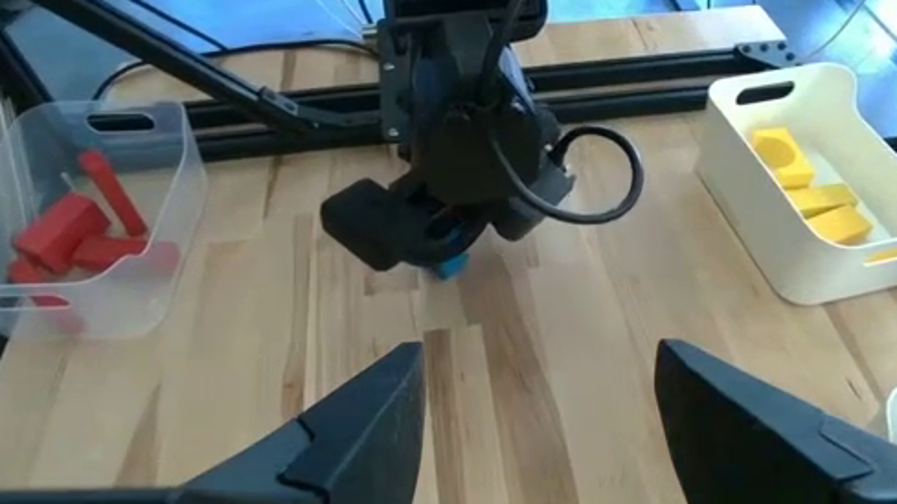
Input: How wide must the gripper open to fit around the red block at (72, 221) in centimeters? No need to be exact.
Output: 4 cm
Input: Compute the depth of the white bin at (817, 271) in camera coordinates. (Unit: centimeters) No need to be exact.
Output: 43 cm
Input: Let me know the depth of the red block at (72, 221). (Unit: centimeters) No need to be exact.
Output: 48 cm
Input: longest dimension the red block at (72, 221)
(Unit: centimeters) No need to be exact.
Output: 6 cm
